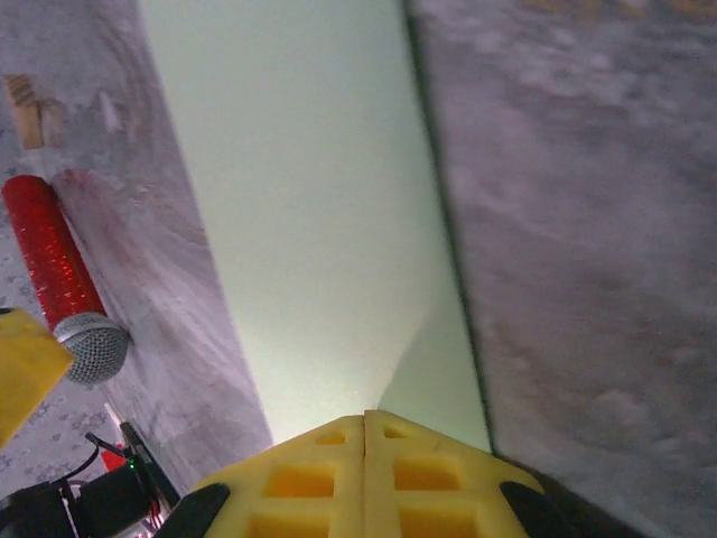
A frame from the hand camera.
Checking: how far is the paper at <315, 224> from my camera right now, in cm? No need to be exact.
9cm

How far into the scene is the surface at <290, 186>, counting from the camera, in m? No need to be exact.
0.10m

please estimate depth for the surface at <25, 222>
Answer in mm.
371mm

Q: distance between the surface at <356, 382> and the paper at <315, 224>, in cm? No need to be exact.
4cm

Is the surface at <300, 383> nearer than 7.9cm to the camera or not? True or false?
false

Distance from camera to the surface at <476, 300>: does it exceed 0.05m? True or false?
true

